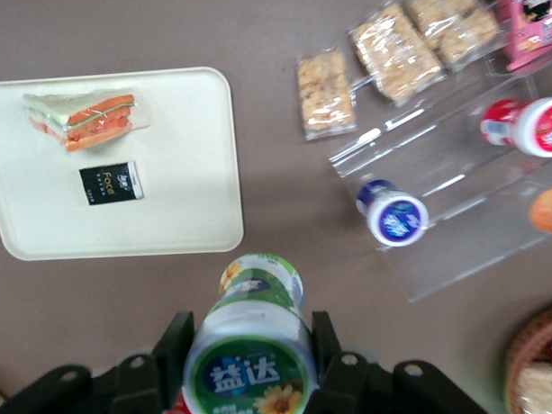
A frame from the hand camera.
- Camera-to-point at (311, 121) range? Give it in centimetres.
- About 43.6 cm.
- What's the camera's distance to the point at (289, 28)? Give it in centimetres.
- That's 45.4 cm.
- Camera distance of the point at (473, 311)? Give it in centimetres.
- Depth: 56.4 cm.
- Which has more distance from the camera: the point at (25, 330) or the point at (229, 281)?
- Looks like the point at (25, 330).
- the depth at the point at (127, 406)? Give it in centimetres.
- Its depth is about 8.1 cm.
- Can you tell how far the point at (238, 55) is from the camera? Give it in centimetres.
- Approximately 46.6 cm.
